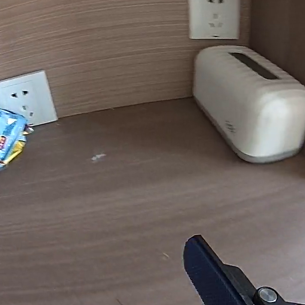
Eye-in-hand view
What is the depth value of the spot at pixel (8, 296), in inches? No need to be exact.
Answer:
I'd estimate 7 inches.
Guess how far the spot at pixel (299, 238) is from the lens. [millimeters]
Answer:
Depth: 235 millimeters.
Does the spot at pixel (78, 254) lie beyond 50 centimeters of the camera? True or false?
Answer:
False.
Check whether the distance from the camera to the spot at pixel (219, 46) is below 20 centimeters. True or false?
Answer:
False.
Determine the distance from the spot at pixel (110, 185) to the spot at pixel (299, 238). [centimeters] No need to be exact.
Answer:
Somewhere around 22 centimeters.
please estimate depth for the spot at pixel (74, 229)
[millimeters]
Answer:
Depth: 239 millimeters.
